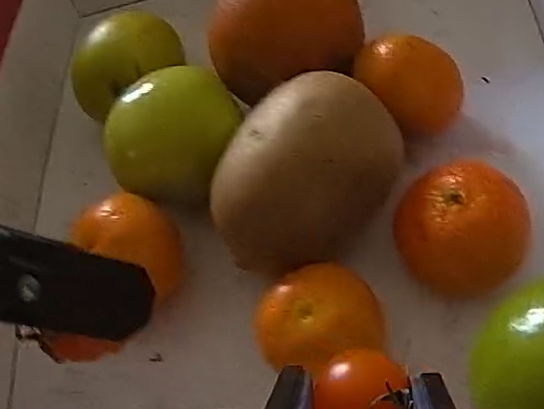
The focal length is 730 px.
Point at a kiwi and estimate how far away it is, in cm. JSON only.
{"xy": [313, 160], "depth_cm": 21.2}
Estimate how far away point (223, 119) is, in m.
0.237
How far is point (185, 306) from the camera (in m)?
0.241
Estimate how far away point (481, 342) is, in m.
0.188
